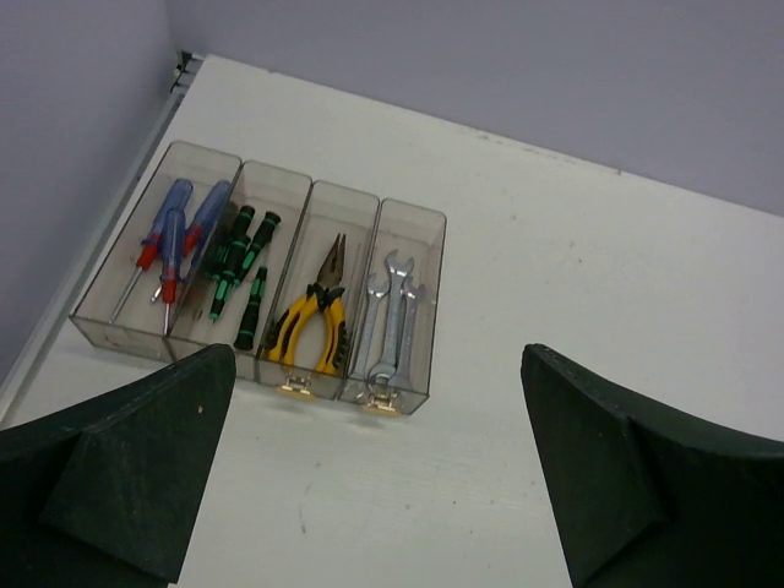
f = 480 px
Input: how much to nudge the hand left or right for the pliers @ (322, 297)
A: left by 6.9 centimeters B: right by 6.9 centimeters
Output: A
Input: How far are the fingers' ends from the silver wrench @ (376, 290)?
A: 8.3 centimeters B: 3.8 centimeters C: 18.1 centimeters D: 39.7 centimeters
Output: D
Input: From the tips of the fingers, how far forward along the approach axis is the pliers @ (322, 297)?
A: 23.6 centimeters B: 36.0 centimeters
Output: A
